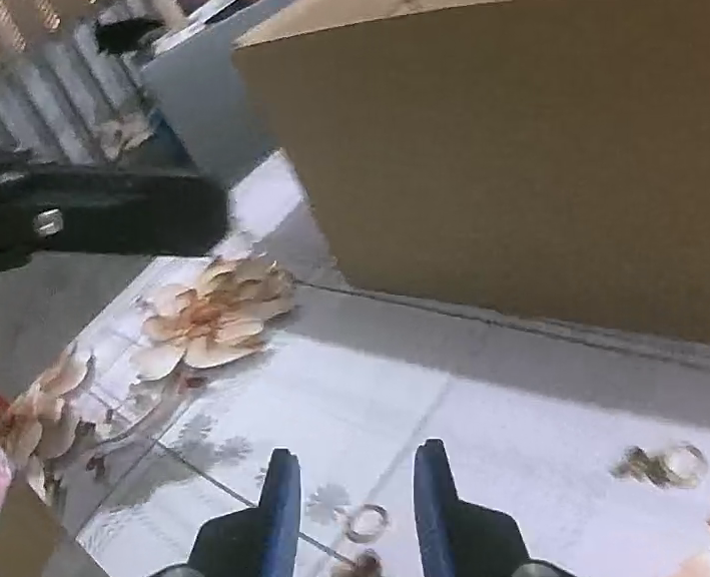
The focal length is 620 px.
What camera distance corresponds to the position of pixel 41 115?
7.462 ft

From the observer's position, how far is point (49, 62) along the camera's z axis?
7.371 feet

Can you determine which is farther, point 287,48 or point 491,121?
point 287,48

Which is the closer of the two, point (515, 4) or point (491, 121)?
point (515, 4)

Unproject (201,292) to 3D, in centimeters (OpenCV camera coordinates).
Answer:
(-7.5, 0.1, 29.6)

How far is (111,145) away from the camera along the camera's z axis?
2401mm

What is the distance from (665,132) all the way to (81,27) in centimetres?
273.2

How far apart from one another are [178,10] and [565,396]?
178.6cm

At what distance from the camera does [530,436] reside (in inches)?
6.62

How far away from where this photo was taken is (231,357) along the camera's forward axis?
250mm

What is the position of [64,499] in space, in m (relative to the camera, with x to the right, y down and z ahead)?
(-0.118, 0.084, 0.219)

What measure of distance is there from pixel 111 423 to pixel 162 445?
3.6 cm

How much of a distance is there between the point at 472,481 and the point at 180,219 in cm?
10.5

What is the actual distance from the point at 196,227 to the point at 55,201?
0.107ft

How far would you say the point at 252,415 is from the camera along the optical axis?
0.721 feet

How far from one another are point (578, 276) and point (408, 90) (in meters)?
0.08

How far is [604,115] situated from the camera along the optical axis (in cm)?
14.1

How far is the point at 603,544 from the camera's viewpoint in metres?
0.13

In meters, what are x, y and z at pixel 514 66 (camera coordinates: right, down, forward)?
(0.040, -0.057, 0.146)

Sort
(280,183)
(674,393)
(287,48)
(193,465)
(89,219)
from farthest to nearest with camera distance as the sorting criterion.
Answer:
1. (280,183)
2. (193,465)
3. (287,48)
4. (674,393)
5. (89,219)

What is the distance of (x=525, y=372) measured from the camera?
187 mm

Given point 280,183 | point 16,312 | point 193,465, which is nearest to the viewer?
point 193,465

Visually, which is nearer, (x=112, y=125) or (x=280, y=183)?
(x=280, y=183)
